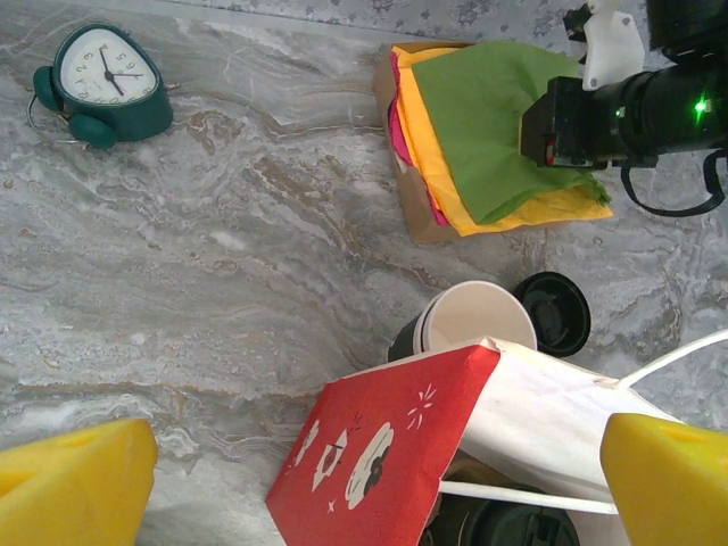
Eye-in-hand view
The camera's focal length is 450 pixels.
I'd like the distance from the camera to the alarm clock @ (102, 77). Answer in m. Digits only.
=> 0.375
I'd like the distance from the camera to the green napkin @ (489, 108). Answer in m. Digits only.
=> 0.483
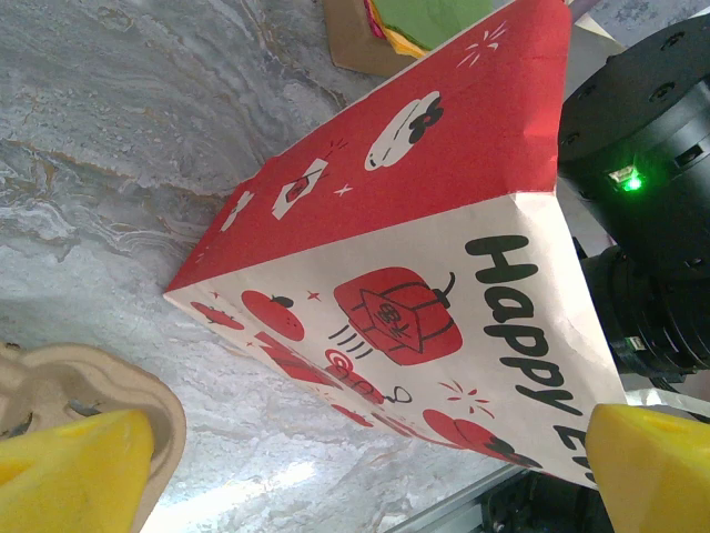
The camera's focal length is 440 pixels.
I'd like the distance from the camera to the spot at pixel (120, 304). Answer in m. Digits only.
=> 0.283
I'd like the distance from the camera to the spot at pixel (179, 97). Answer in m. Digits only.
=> 0.324
